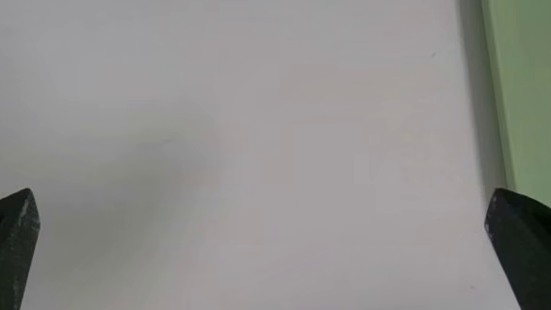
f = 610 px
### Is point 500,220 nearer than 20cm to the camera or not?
yes

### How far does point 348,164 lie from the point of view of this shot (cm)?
27.8cm

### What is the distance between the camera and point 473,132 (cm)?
28.3cm

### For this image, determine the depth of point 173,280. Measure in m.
0.266m

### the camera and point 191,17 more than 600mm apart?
no

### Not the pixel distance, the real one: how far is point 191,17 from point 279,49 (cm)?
4.3cm

